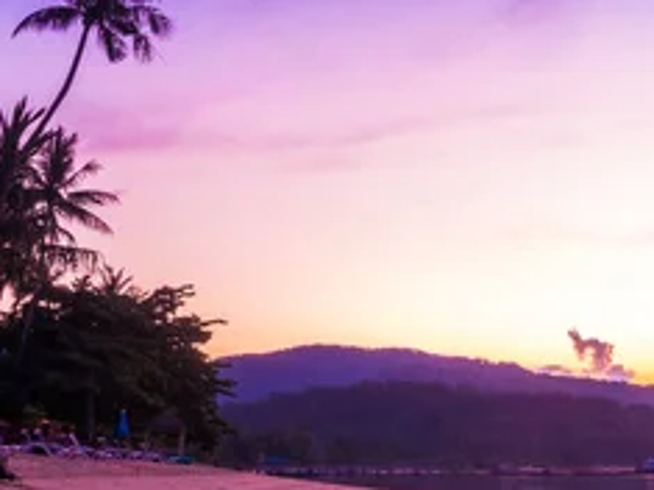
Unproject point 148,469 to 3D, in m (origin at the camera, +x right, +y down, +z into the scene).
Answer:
(-5.27, 6.62, 35.87)

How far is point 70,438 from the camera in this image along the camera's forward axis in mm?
37212

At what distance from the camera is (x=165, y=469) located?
126 ft

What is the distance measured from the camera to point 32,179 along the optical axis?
4067cm

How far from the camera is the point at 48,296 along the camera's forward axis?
48.3 meters

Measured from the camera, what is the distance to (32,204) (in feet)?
133

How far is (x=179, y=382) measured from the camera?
54.5 m

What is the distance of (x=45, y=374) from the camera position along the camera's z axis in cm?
4568

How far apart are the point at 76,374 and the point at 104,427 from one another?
4.88 m

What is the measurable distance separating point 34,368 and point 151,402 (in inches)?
202

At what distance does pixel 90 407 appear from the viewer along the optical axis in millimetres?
47628

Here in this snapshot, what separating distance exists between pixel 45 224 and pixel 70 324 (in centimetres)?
760

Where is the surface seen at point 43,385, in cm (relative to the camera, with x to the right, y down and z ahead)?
(-1088, 537, 4637)

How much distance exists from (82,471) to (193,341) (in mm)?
26000

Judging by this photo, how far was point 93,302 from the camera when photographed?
48123 mm

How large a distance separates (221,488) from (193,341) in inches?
991

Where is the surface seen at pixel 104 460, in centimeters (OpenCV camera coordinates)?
(-633, 612, 3446)
